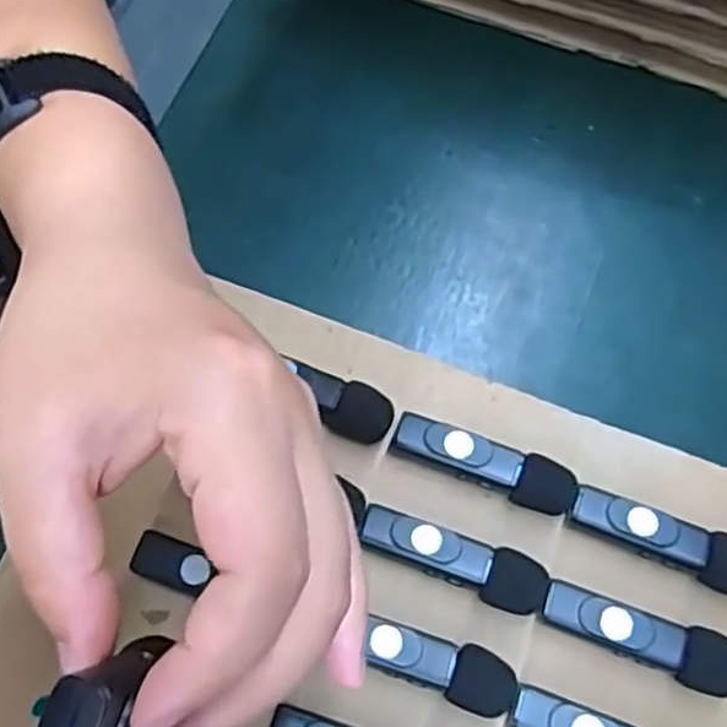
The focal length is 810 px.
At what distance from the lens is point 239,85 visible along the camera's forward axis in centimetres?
37.8

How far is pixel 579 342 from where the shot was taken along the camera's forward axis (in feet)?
1.125

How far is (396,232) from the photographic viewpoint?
35.5cm

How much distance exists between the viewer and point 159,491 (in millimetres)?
290

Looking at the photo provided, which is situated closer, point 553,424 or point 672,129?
point 553,424

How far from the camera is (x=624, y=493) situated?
0.283 metres

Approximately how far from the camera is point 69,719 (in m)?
0.151

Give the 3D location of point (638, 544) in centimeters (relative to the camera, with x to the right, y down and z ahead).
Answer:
(9.1, 6.1, 27.7)

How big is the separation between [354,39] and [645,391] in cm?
21.2

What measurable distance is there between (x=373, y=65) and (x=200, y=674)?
30.8cm

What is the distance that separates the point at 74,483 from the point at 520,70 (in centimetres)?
30.4

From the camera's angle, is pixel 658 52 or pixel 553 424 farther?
pixel 658 52

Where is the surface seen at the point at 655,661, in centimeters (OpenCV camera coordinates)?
(9.3, 9.6, 26.5)

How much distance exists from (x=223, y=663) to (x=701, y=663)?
0.179 metres

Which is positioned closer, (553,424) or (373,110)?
(553,424)

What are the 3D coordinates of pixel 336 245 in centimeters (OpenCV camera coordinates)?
(-1.3, -5.1, 35.1)

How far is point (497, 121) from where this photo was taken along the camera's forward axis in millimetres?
377

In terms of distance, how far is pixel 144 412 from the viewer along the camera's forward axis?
167mm

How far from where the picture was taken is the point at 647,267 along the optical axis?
35.4cm

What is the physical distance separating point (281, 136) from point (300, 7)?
0.231 feet

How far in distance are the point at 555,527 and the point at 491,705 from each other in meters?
0.065
